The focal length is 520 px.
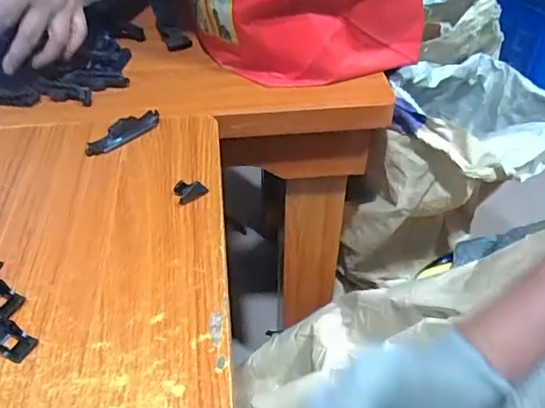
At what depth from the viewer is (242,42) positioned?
1.868 ft

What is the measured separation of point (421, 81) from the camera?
2.371 feet

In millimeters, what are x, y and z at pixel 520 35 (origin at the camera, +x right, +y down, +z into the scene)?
(778, -527, 1623)

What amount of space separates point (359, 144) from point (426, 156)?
0.099 m

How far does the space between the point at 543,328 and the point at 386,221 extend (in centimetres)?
37.3

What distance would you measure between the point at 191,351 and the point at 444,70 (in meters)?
0.615

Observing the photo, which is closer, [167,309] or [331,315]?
[167,309]

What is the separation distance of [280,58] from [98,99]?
0.204 metres

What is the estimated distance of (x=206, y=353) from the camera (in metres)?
0.342

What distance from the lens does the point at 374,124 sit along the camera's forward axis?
57.5 cm

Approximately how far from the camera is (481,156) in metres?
0.582

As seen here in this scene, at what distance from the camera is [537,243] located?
20.34 inches

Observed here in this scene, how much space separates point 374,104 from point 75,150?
0.313 meters

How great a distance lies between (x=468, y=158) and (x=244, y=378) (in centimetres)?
46.2

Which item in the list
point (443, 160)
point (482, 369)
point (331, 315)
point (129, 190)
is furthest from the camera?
point (331, 315)

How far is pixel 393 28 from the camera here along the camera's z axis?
583 millimetres

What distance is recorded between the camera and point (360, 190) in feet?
2.570

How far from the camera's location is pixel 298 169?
0.628 m

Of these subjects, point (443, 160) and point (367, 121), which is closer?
point (367, 121)

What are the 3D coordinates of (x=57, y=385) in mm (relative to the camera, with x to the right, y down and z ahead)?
(-135, 114, 326)

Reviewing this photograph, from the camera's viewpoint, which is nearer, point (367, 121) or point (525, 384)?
point (525, 384)

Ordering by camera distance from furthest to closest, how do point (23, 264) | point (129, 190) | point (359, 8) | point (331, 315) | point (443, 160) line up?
1. point (331, 315)
2. point (443, 160)
3. point (359, 8)
4. point (129, 190)
5. point (23, 264)

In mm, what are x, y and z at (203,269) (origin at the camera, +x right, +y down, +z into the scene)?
(-52, 49, 391)
